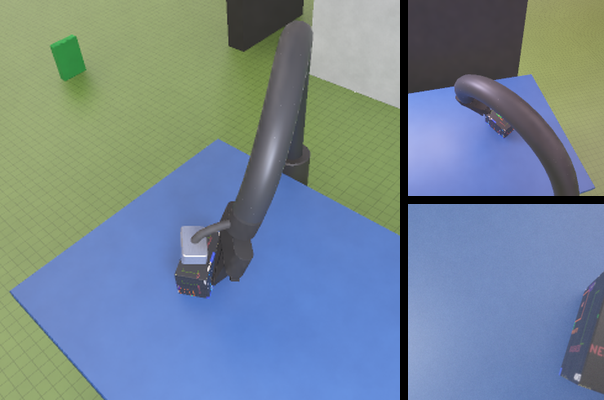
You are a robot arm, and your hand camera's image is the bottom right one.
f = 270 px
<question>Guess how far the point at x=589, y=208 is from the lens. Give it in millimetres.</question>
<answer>Somewhere near 204mm.</answer>
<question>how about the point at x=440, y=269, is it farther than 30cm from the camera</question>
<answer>no</answer>
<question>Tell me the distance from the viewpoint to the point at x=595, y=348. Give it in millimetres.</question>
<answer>Around 122mm.</answer>
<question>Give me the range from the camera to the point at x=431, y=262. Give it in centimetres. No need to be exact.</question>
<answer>Looks like 20cm.</answer>
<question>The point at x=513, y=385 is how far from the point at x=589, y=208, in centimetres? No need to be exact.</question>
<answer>About 14cm, straight-line.</answer>
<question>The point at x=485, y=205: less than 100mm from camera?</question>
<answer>no</answer>
